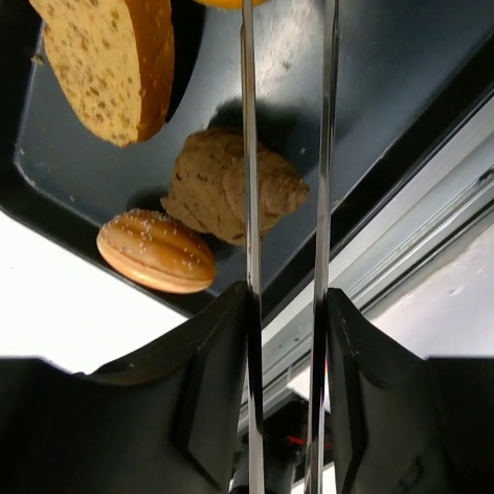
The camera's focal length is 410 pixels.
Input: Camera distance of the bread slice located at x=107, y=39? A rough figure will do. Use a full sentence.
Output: The camera's distance to the bread slice located at x=107, y=39 comes out to 8 inches.
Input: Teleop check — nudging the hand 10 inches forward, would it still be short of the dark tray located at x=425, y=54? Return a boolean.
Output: False
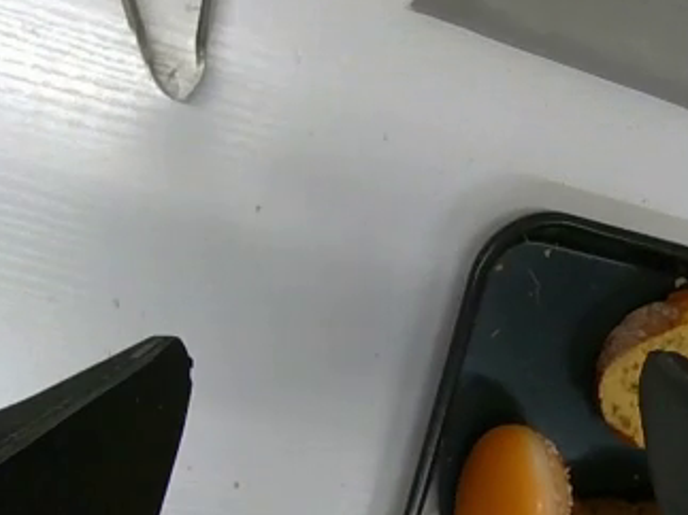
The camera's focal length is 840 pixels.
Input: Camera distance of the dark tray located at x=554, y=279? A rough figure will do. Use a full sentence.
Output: The camera's distance to the dark tray comes out to 16 inches.
